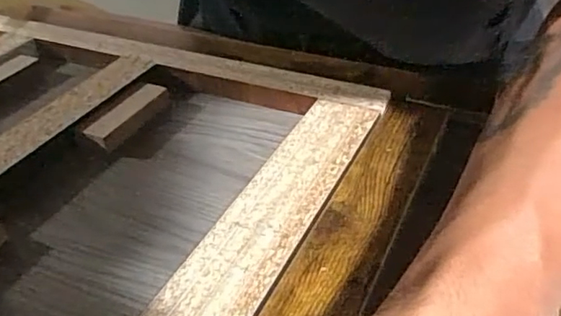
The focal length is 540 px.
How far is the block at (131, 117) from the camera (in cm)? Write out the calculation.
Endpoints: (95, 141), (166, 88)
True size ≈ 7.2 cm
Size in the image = sqrt((166 - 95)^2 + (141 - 88)^2) = 89 px
Distance from the camera = focal length * true size / size in the image = 540 * 7.2 / 89 = 43.7 cm
